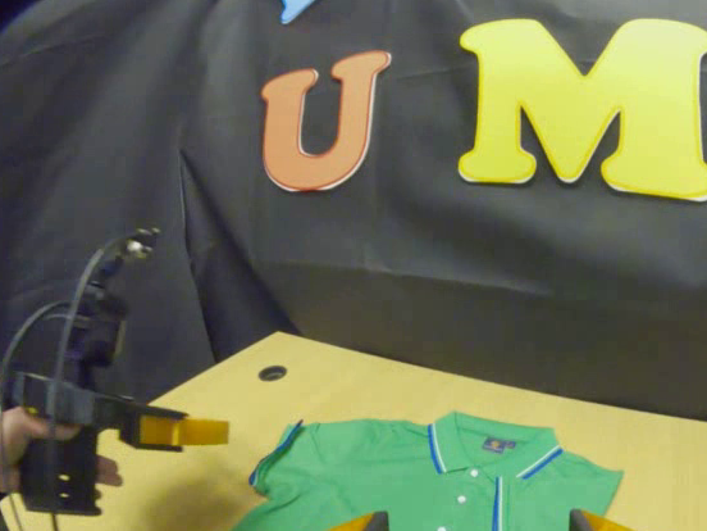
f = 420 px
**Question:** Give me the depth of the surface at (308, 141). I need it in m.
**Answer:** 0.727 m.

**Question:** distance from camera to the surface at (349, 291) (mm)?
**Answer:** 735 mm.

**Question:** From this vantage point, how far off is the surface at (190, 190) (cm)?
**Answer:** 87.7 cm.

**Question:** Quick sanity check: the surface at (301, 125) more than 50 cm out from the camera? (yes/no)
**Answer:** Yes.

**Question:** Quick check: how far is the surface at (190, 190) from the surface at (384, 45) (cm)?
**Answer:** 52.8 cm.

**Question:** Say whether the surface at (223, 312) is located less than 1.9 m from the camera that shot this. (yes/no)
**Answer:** Yes.

